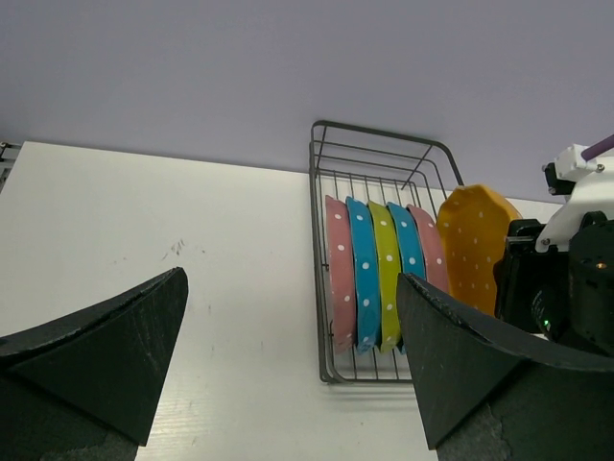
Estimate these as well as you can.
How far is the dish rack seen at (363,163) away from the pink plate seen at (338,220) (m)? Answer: around 0.297 m
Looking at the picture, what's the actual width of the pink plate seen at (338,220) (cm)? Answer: around 2.4 cm
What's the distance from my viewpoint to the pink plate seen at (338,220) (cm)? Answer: around 41.0 cm
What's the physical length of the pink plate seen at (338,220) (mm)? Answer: around 169 mm
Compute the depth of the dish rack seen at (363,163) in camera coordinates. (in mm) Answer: around 677 mm
